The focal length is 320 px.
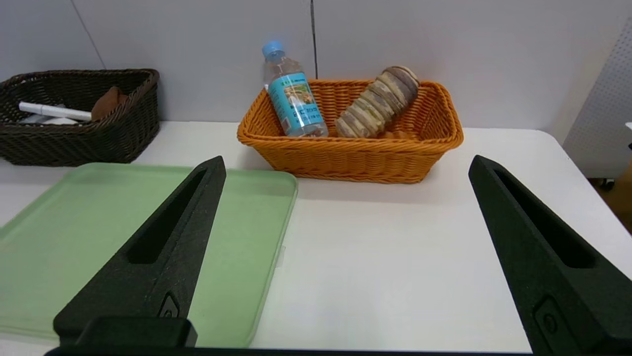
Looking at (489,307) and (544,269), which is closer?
(544,269)

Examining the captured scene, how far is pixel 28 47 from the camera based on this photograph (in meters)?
0.58

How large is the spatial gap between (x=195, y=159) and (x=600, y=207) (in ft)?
1.95

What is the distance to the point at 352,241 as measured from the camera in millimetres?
389

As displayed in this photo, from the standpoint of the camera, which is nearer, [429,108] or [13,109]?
[429,108]

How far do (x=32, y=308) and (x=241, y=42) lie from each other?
44.6 cm

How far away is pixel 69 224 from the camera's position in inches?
17.03

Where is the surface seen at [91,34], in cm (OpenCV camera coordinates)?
(-39.5, -25.7, 55.3)

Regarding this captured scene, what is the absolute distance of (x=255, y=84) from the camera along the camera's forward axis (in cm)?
57.5

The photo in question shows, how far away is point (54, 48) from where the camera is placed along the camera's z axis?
1.902ft

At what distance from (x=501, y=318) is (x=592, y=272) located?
27.5 centimetres

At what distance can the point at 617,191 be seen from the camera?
1.39 meters

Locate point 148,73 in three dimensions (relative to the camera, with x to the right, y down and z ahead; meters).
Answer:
(-0.306, -0.194, 0.572)

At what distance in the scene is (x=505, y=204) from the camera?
0.333 ft

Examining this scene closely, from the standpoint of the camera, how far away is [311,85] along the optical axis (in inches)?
21.40

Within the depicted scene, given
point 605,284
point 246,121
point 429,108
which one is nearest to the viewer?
point 605,284

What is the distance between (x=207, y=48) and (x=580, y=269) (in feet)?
1.92

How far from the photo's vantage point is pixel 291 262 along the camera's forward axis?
369 millimetres

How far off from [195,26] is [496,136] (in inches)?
21.12

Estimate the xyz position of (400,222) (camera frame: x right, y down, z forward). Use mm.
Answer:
(104, 51, 409)

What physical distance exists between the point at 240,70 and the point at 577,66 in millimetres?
535

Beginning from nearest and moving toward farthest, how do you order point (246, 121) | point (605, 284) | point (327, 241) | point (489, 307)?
point (605, 284)
point (489, 307)
point (327, 241)
point (246, 121)

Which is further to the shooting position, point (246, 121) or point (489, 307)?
point (246, 121)
